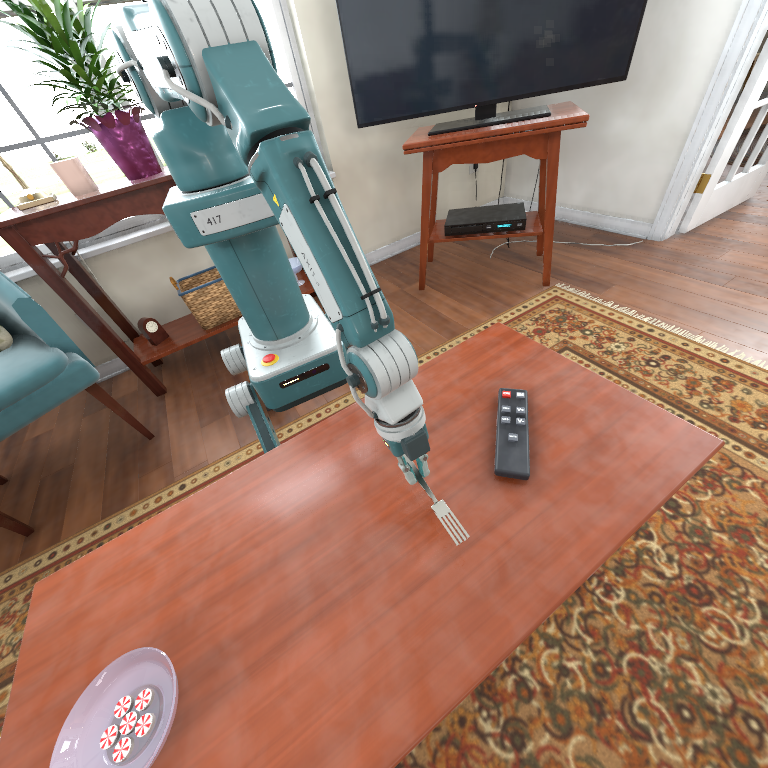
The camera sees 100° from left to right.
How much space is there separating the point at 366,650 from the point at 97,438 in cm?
162.2

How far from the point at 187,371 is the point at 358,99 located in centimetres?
156.7

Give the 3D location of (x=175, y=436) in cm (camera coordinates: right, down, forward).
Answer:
(-88.8, 22.4, 135.2)

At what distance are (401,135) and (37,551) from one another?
8.374ft

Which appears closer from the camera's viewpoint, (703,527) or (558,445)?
(558,445)

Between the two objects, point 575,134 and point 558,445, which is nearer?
point 558,445

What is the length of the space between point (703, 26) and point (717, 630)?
2.249 meters

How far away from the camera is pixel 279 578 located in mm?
491

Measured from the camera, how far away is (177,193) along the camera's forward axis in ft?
2.113

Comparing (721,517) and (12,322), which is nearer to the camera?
(721,517)

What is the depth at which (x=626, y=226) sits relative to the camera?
6.317ft

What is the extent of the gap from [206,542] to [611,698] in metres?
0.833

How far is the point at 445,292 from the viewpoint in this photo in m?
1.818

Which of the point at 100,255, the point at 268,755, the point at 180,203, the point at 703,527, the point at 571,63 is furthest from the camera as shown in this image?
the point at 100,255

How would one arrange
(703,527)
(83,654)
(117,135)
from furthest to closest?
1. (117,135)
2. (703,527)
3. (83,654)

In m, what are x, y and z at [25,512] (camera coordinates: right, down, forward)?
(-1.352, 0.484, 1.197)

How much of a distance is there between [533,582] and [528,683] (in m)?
0.425

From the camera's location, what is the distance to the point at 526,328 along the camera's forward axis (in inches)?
57.57

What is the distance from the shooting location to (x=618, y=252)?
1.816m

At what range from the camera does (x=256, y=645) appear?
43.6 cm

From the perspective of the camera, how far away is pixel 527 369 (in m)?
0.715

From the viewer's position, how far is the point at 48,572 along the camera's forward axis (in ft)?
3.293

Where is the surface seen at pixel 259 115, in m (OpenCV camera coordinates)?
(-0.111, -0.239, 0.283)
